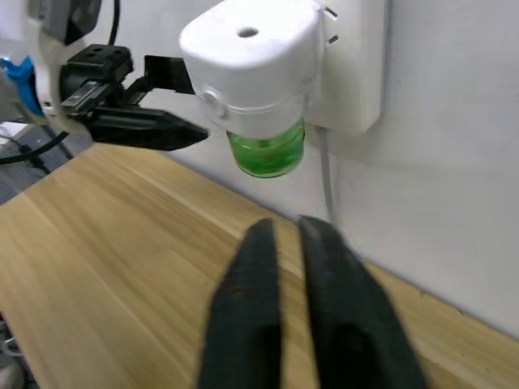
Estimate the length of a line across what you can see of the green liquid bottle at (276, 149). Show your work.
True size ≈ 3.9 cm
Endpoints: (234, 158), (303, 144)
Size in pixels = √((303 − 234)² + (158 − 144)²) = 70 px
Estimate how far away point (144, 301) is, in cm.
37.8
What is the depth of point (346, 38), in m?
0.158
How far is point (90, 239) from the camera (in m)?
0.462
